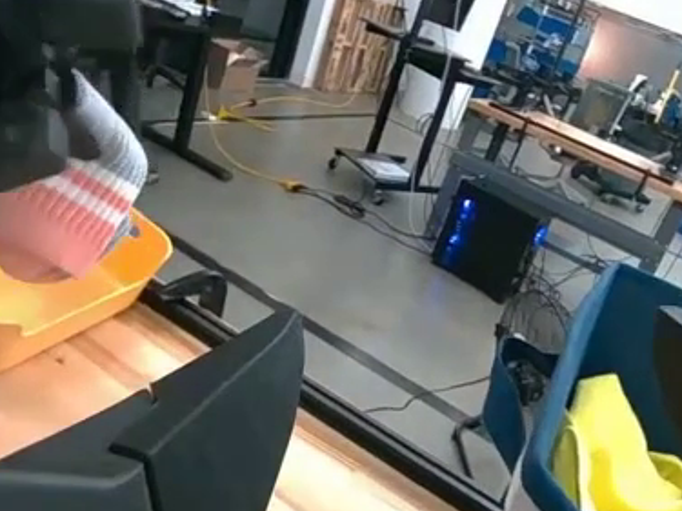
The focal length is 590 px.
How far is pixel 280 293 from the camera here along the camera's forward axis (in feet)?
7.95

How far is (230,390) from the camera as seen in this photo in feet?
0.26

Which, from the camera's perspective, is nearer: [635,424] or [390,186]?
[635,424]

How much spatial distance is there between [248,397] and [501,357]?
25.6 cm

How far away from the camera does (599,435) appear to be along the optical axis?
1.169 ft

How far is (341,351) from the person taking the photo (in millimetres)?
2182

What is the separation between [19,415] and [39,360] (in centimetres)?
6.3

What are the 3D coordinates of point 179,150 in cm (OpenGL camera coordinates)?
(-87.3, 58.6, -339.5)

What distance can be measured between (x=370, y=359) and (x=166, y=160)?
170.1 cm

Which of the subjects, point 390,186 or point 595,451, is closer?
point 595,451

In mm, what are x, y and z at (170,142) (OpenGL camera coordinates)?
(-941, 639, -3469)

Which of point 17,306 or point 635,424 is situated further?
point 17,306

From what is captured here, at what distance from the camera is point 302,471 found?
51.2 centimetres

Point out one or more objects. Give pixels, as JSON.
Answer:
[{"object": "sock", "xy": [70, 191]}]

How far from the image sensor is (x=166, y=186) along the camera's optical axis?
117.31 inches

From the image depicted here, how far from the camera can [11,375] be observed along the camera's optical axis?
523 mm

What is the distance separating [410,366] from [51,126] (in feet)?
6.66

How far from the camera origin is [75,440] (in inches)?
2.63
